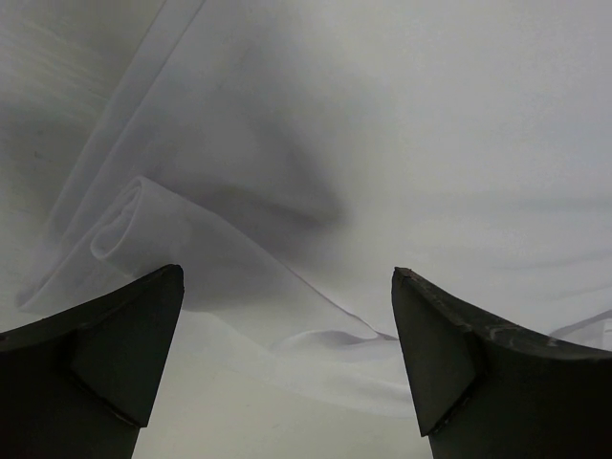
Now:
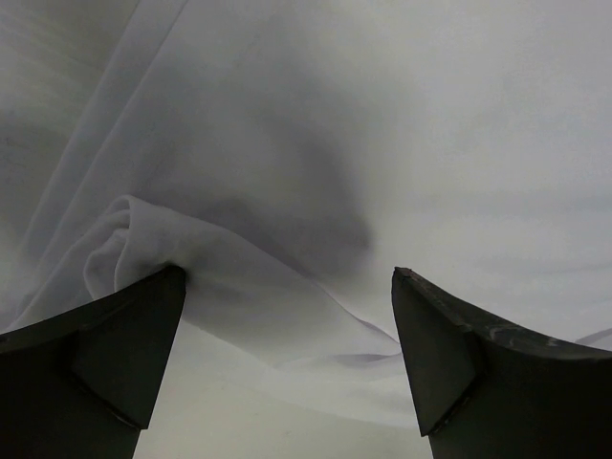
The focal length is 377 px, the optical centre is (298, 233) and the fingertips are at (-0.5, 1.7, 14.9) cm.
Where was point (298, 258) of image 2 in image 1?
[281, 248]
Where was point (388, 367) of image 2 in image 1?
[363, 352]
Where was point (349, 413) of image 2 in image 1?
[334, 400]
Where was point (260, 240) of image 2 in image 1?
[248, 229]
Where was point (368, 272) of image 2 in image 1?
[344, 260]
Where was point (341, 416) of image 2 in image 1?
[327, 404]
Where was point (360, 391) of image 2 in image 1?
[343, 377]
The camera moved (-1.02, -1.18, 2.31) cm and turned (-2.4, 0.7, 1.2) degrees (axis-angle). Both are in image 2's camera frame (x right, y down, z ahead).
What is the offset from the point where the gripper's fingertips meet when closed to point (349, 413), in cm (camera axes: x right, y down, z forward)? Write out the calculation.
Same point in image 1: (334, 400)
Lens distortion: small
Without the rotation = (334, 400) rotated by (2.4, -0.7, -1.2) degrees = (332, 381)
Shift in y = 381 - 413 = -32 px
Pixels from centre = 381 - 233 = 148 px
Depth = (focal length * move down - pixels from centre * move ahead) / shift = (377 * (-1.18) - 148 * 2.31) / (-32) = (-444.86 - 341.88) / (-32) = -786.74 / (-32) = 24.6 cm
Right of the camera: about 3.3 cm
Down from the camera: about 11.9 cm
From the fingertips = (right, down, depth) - fingertips = (3.3, 11.9, 24.6) - (-0.5, 1.7, 14.9) = (3.8, 10.2, 9.7) cm
Would the fingertips close on that exact spot? no
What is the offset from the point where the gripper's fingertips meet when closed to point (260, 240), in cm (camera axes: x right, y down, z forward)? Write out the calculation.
Same point in image 1: (248, 229)
Lens distortion: small
Without the rotation = (248, 229) rotated by (2.4, -0.7, -1.2) degrees = (243, 214)
Shift in y = 214 - 240 = -26 px
Pixels from centre = 214 - 233 = -19 px
Depth = (focal length * move down - pixels from centre * move ahead) / shift = (377 * (-1.18) - (-19) * 2.31) / (-26) = (-444.86 - (-43.89)) / (-26) = -400.97 / (-26) = 15.4 cm
Right of the camera = (x - centre x) * depth / focal length = (260 - 298) * 15.4 / 377 = -1.6 cm
Down from the camera = (y - centre y) * depth / focal length = (240 - 233) * 15.4 / 377 = 0.3 cm
From the fingertips = (right, down, depth) - fingertips = (-1.6, 0.3, 15.4) - (-0.5, 1.7, 14.9) = (-1.1, -1.4, 0.5) cm
Would the fingertips close on that exact spot? maybe
